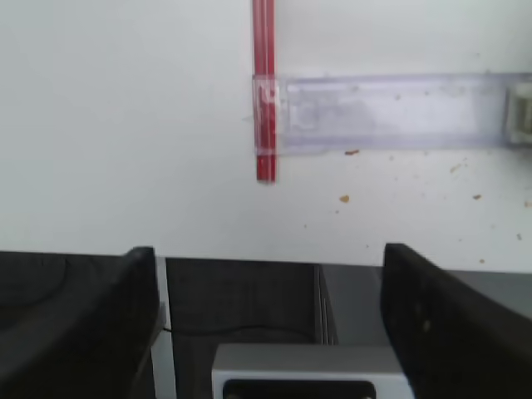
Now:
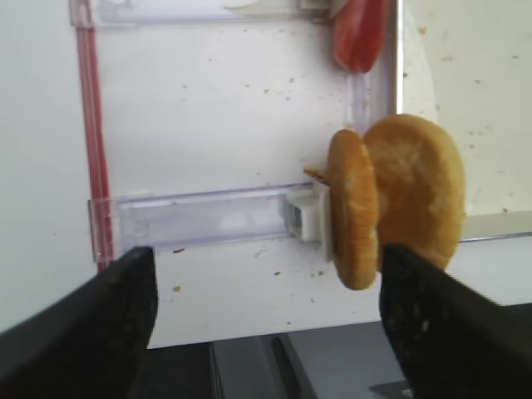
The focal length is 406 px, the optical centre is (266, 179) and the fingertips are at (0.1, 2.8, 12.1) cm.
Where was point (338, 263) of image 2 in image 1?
out of view
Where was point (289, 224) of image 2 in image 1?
[512, 128]
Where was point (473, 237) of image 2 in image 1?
out of view
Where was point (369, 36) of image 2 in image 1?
out of view
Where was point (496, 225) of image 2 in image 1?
out of view
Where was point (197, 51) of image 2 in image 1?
out of view
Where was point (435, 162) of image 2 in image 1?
out of view
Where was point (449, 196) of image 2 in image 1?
out of view
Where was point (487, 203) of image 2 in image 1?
out of view
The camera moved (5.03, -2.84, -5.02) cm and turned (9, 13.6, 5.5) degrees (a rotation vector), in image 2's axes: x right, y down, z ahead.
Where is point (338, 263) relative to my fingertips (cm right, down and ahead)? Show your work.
Same point in image 1: out of view, so can't triangulate
Depth ≈ 21.1 cm
Right of the camera = (x - centre x) × depth / focal length = (338 - 266) × 21.1 / 406 = 3.7 cm
Down from the camera = (y - centre y) × depth / focal length = (263 - 179) × 21.1 / 406 = 4.4 cm
Offset = (right, down, depth) - fingertips = (3.7, 4.4, 21.1) - (0.1, 2.8, 12.1) = (3.6, 1.6, 9.0) cm
If I closed now, would that point be between the fingertips? no
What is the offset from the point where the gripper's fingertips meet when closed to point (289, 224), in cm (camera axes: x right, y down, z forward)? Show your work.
Same point in image 1: (512, 128)
Lens distortion: small
Corrected for the turn = (512, 128) rotated by (-9, -13.6, -5.5) degrees = (391, 178)
Parallax in x = 391 - 289 = 102 px
Pixels from centre = 391 - 266 = 125 px
Depth = (focal length × move right - pixels from centre × move ahead) / parallax = (406 × 5.03 - 125 × (-5.02)) / 102 = (2042.18 - (-627.5)) / 102 = 2669.68 / 102 = 26.2 cm
Right of the camera = (x - centre x) × depth / focal length = (289 - 266) × 26.2 / 406 = 1.5 cm
Down from the camera = (y - centre y) × depth / focal length = (224 - 179) × 26.2 / 406 = 2.9 cm
Offset = (right, down, depth) - fingertips = (1.5, 2.9, 26.2) - (0.1, 2.8, 12.1) = (1.4, 0.1, 14.1) cm
If I closed now, would that point be between the fingertips? no
